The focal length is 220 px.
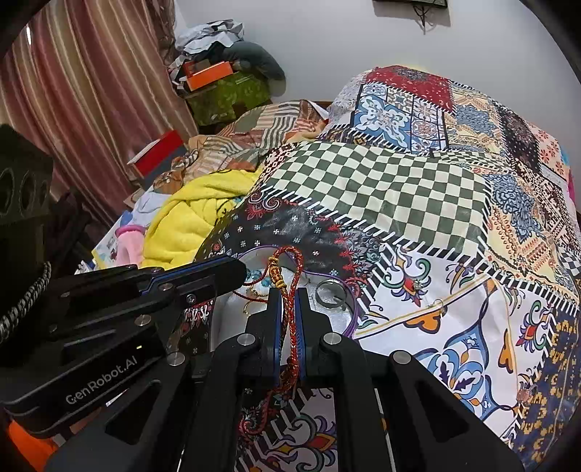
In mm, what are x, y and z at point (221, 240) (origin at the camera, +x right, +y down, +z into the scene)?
(-66, 1, 235)

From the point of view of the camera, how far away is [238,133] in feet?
2.874

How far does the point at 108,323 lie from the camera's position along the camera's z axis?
62 mm

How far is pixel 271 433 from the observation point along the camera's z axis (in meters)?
0.107

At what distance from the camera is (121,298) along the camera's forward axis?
10.3 cm

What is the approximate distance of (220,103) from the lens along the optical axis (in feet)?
3.915

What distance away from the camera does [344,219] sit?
213mm

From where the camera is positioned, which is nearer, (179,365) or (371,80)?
(179,365)

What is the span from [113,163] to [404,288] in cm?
169.0

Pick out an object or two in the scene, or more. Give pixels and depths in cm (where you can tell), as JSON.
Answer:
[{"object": "red braided bracelet", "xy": [294, 268]}, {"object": "patchwork bedspread", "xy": [381, 189], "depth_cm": 21.3}, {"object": "silver ring", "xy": [328, 290]}]

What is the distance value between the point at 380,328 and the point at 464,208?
0.432 feet

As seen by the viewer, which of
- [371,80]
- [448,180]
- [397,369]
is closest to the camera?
[397,369]

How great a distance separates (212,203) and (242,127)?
68.5 centimetres

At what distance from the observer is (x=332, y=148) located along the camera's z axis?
254 millimetres

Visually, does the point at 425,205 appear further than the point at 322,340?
Yes

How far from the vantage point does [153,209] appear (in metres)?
0.597

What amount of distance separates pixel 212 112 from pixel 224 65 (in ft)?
1.183

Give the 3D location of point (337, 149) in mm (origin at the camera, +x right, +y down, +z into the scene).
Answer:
(66, -110, 251)
